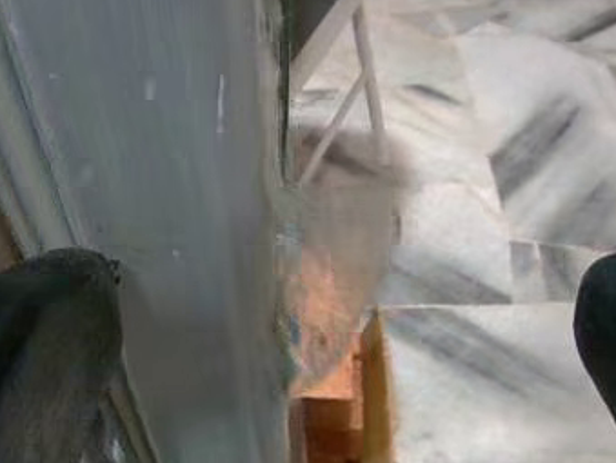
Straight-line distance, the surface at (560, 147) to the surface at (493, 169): 5.6 inches.
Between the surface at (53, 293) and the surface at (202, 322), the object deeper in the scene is the surface at (202, 322).
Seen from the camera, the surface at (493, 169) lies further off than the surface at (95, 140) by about 45.8 inches.
